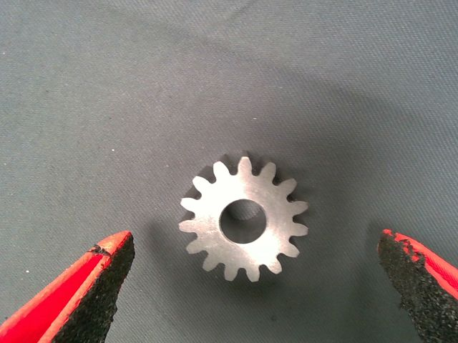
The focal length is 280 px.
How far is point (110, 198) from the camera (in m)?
0.119
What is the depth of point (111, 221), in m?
0.121
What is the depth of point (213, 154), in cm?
11.6
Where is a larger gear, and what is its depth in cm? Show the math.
Pixel: (242, 186)
Endpoints: (243, 156), (243, 268)
Size in the image = 268 − 156 = 112 px
Real size ≈ 4.0 cm
Distance = focal length × real size ÷ size in the image = 280 × 4.0 ÷ 112 = 10.0 cm
